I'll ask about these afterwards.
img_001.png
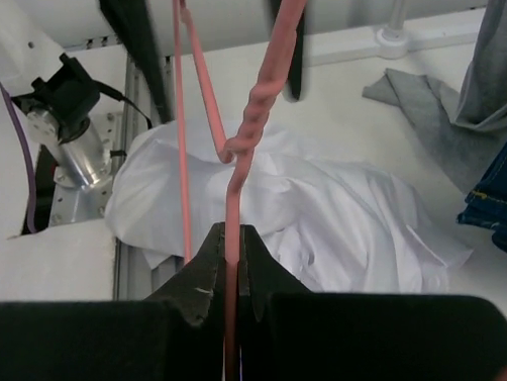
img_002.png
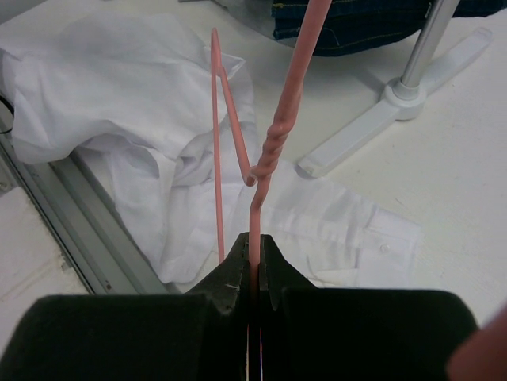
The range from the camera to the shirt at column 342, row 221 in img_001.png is 33.1 cm.
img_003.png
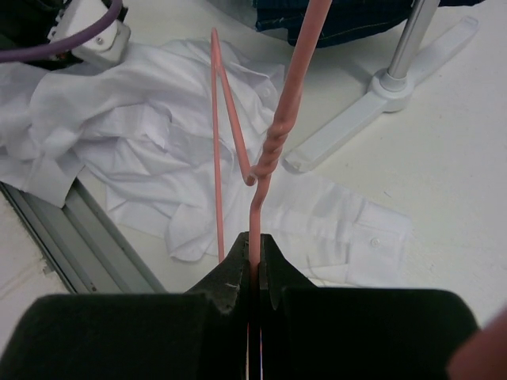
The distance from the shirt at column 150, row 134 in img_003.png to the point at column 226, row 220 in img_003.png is 13.0 cm.
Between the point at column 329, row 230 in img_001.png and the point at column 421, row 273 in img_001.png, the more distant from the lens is the point at column 421, row 273 in img_001.png.
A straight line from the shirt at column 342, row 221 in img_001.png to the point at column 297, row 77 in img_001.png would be 17.7 cm long.
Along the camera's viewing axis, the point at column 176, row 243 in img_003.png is 33.0 cm out.
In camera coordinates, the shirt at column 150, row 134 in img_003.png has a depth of 33.4 cm.
